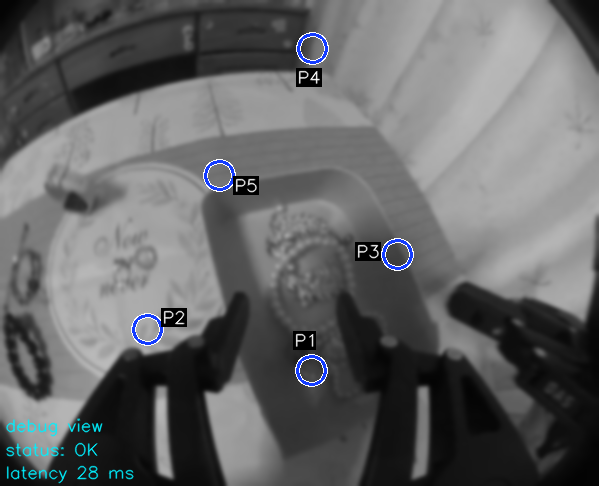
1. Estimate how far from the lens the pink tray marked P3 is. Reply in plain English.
The depth of the pink tray marked P3 is 15.9 centimeters.
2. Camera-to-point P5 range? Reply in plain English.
The camera is separated from point P5 by 20.4 centimeters.
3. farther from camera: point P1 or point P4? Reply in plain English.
Between point P1 and point P4, the object deeper in the scene is point P4.
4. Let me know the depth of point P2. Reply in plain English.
Seen from the camera, point P2 lies at a depth of 13.6 centimeters.
